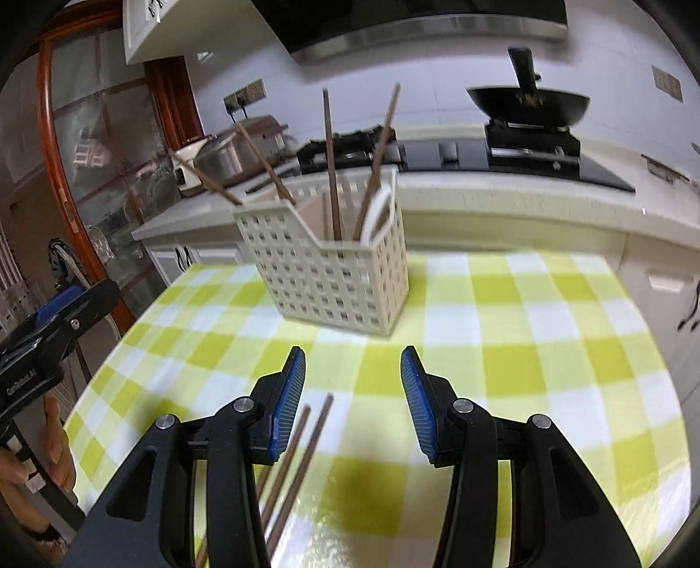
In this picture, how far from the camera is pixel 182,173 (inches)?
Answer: 35.0 inches
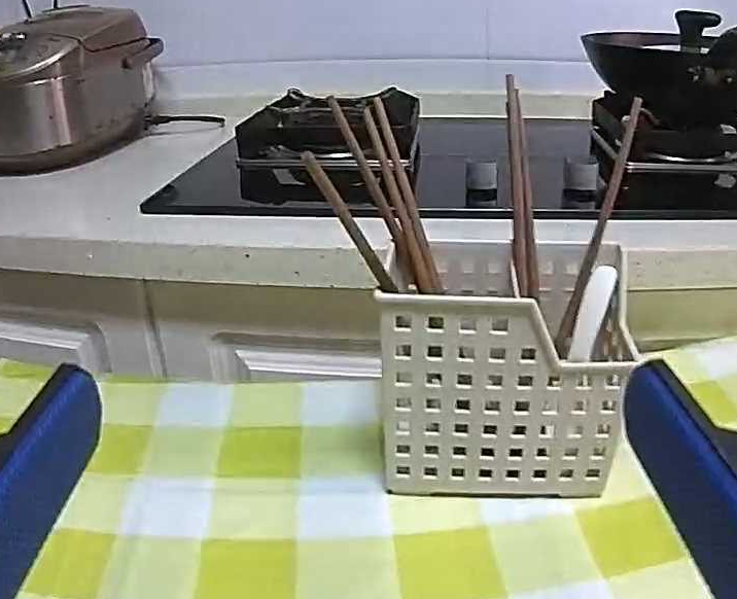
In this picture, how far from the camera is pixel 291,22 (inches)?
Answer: 39.8 inches
